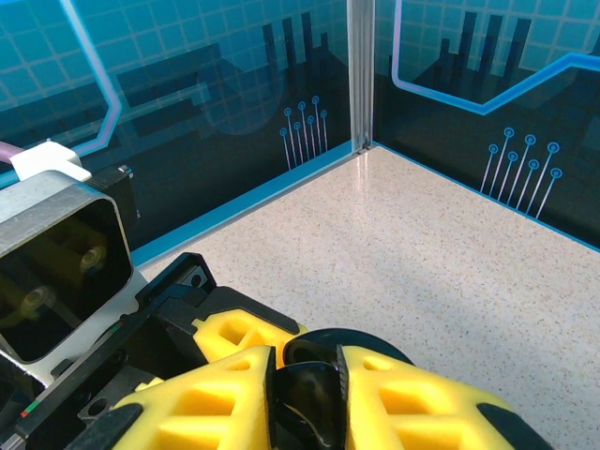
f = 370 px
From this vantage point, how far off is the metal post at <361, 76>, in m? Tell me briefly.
I'd say 0.812 m.

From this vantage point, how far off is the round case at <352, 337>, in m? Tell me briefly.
I'd say 0.113 m.

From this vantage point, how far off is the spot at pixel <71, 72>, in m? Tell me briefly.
I'd say 0.513 m.

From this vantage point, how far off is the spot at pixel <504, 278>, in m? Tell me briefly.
I'd say 0.551 m.

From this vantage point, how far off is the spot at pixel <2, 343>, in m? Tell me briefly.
I'd say 0.094 m.

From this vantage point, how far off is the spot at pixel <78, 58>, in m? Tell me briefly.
I'd say 0.510 m.

